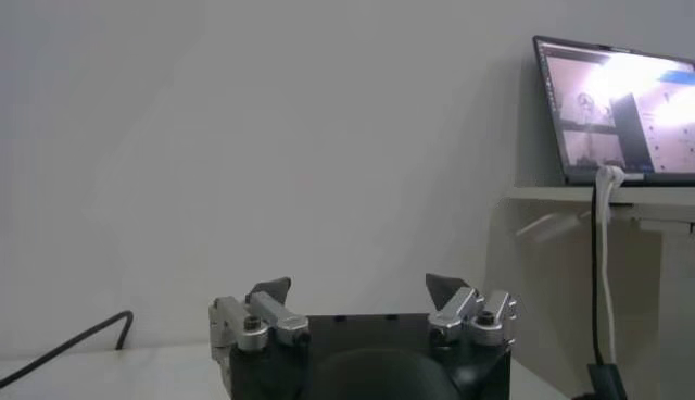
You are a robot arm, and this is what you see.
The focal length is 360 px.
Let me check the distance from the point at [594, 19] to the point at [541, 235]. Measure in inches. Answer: approximately 16.7 in
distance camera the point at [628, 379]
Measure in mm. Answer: approximately 655 mm
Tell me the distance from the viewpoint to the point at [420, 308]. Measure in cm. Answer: approximately 56.1 cm
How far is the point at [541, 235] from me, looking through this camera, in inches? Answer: approximately 21.1 in
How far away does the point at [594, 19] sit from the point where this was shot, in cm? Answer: approximately 63.9 cm
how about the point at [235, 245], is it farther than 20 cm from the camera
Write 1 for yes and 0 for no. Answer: 1
